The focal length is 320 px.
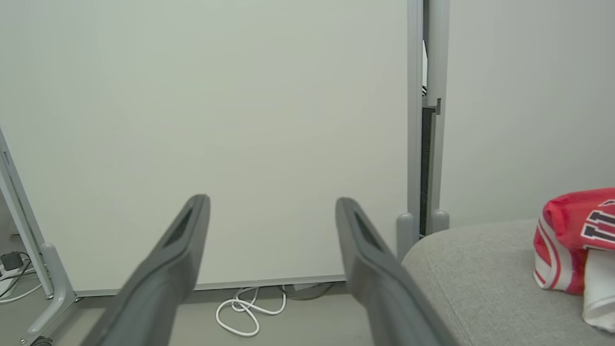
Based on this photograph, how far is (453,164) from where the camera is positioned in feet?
2.458

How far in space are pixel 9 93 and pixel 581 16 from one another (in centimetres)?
122.4

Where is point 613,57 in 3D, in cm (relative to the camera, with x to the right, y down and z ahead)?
(60.6, -23.0, 67.3)

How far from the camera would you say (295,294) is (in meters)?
0.893

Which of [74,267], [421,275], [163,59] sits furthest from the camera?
[74,267]

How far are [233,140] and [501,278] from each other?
555 millimetres

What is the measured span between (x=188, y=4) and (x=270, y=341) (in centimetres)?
76.7

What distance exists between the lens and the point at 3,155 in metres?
0.724

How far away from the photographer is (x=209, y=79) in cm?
67.7

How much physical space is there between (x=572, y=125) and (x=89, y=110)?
106.0cm

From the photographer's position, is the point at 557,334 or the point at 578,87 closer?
the point at 557,334

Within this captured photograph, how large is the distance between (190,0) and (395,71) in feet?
1.429

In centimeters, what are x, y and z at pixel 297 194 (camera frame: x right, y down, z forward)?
(-2.7, 5.2, 76.6)

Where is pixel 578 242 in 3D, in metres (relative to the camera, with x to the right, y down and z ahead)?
(0.245, 0.063, 0.302)

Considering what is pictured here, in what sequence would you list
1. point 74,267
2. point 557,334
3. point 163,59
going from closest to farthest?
point 557,334
point 163,59
point 74,267

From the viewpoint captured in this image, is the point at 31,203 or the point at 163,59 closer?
the point at 163,59

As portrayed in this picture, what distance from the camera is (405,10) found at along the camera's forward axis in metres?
0.648

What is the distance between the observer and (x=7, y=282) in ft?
3.334

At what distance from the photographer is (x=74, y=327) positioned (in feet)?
2.674

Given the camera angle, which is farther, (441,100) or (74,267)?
(74,267)

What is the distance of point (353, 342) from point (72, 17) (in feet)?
3.082

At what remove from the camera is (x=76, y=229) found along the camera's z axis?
0.788 m

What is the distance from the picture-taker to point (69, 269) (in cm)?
82.7
